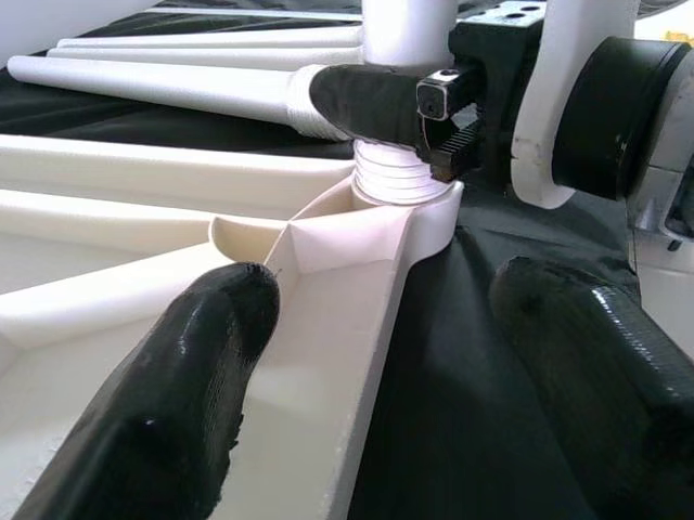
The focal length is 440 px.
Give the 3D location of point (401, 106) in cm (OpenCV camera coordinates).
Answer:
(1.6, -5.2, 15.3)

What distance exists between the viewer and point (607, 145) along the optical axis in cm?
12.0

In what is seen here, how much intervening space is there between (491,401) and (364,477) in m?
0.06

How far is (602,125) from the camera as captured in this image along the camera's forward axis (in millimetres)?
120

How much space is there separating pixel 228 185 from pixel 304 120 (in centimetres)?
7.3

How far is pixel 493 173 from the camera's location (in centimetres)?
14.7

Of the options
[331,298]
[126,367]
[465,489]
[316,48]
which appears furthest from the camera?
[316,48]

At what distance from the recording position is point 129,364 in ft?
0.21

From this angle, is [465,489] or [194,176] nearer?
[465,489]

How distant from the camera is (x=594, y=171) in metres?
0.13

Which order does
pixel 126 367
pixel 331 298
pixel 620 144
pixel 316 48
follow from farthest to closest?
pixel 316 48 → pixel 331 298 → pixel 620 144 → pixel 126 367

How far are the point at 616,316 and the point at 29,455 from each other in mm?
188

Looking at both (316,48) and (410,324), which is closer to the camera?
(410,324)

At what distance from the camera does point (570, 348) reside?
73 millimetres

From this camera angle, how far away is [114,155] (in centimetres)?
24.9

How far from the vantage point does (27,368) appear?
182 mm

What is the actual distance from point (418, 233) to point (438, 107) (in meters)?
0.08

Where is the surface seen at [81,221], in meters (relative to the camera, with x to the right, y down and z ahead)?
(-0.136, -0.018, 0.221)

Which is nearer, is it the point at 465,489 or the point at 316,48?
the point at 465,489

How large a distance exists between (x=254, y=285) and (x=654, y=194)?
0.365 ft

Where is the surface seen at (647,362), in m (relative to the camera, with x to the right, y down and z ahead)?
(0.040, 0.014, 0.061)

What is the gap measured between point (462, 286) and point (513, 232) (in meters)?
0.05

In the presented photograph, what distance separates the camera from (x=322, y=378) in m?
0.16
